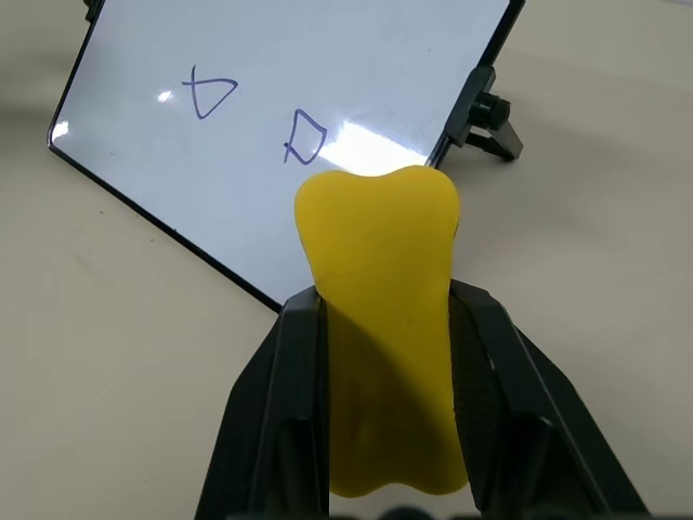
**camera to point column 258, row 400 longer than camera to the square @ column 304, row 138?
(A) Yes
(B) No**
B

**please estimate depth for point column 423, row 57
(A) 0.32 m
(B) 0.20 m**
B

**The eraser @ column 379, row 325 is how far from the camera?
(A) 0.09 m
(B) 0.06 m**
A

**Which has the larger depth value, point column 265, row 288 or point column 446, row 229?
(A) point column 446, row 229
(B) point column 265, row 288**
B

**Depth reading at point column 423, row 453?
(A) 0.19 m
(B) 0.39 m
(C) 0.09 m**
C

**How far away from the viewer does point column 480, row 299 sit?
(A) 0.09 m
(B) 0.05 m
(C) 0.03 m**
A

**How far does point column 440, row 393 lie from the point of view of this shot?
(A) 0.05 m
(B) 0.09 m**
B

